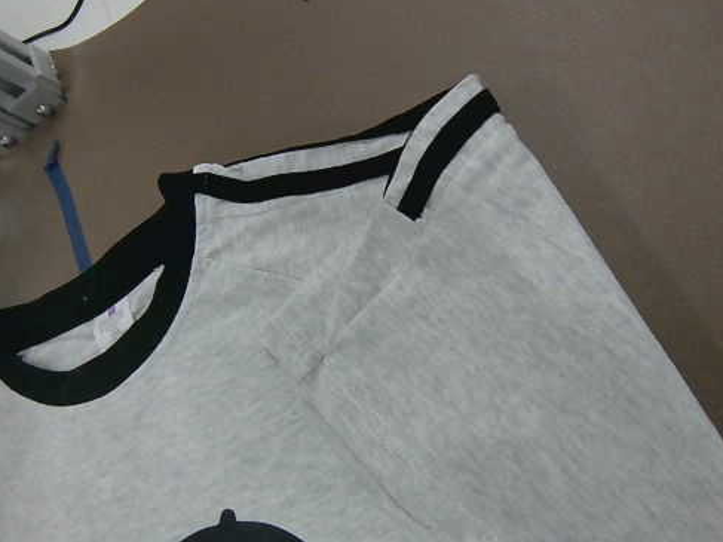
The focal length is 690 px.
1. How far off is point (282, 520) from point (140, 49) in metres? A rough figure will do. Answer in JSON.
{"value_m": 0.28}
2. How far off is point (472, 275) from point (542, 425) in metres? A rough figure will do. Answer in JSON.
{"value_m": 0.07}
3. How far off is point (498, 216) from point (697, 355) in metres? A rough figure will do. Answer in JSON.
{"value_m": 0.09}
